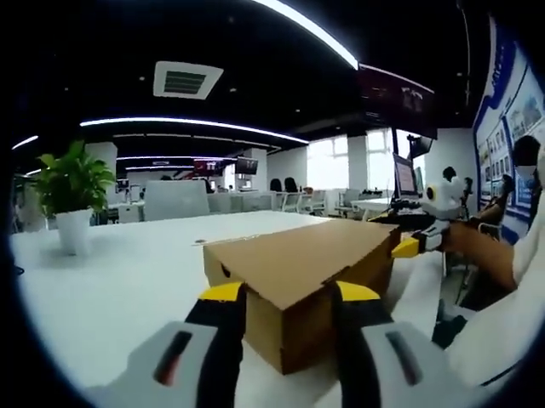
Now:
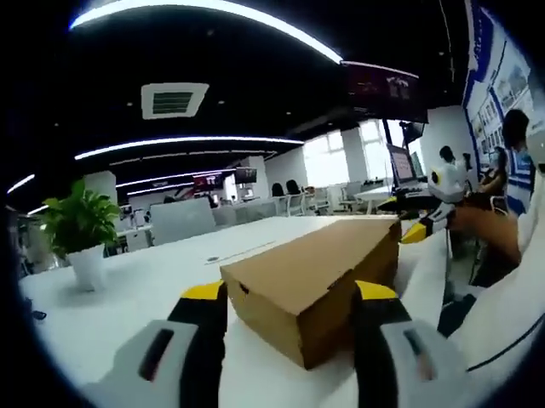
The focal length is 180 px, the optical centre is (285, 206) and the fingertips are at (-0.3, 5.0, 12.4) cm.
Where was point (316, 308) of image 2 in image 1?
[305, 305]
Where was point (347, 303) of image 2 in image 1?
[329, 304]
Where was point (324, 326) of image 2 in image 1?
[311, 327]
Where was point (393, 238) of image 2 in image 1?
[392, 243]
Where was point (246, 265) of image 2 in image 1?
[232, 248]
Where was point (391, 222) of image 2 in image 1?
[392, 227]
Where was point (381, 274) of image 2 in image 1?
[376, 282]
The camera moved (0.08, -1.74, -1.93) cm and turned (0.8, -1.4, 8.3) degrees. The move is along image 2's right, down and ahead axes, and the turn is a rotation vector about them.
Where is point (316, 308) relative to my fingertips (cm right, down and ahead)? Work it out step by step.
Same point in image 1: (305, 305)
Lens distortion: too large to triangulate
Estimated depth: about 12.7 cm
Right of the camera: about 2.5 cm
Down from the camera: about 8.3 cm
Offset = (right, down, depth) - fingertips = (2.5, 8.3, 12.7) - (-0.3, 5.0, 12.4) = (2.8, 3.3, 0.3) cm
Between the fingers? no
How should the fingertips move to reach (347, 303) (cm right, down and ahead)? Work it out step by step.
Same point in image 1: (329, 304)
Lens distortion: too large to triangulate
Estimated depth: about 16.1 cm
Right of the camera: about 6.5 cm
Down from the camera: about 10.1 cm
Offset = (right, down, depth) - fingertips = (6.5, 10.1, 16.1) - (-0.3, 5.0, 12.4) = (6.8, 5.1, 3.7) cm
Between the fingers? no
